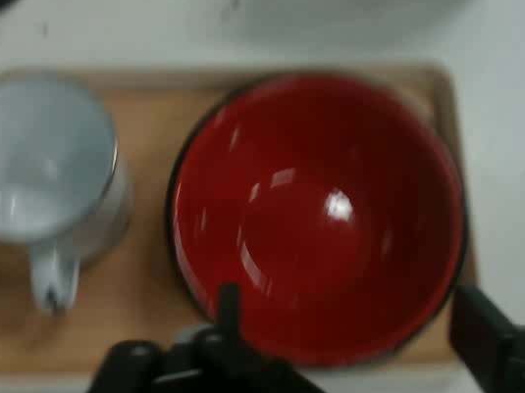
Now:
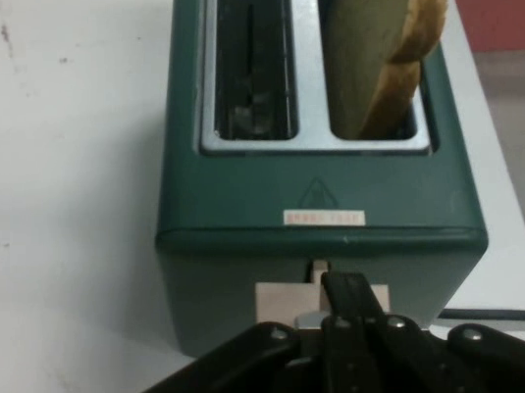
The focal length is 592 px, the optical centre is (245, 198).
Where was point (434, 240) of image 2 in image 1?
out of view
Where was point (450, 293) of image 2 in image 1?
out of view
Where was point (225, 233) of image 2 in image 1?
out of view
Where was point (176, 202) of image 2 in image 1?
out of view
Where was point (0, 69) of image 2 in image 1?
out of view
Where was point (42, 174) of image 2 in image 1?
out of view
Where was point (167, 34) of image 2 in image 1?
out of view
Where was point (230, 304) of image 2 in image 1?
out of view
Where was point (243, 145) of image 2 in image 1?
out of view
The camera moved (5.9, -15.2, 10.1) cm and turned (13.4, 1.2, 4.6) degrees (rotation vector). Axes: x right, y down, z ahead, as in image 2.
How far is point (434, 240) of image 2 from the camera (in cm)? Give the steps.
Same point in image 1: out of view, so can't triangulate
Estimated depth ≈ 22.1 cm
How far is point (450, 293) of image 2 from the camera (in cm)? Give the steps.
Same point in image 1: out of view, so can't triangulate
Estimated depth ≈ 25.5 cm
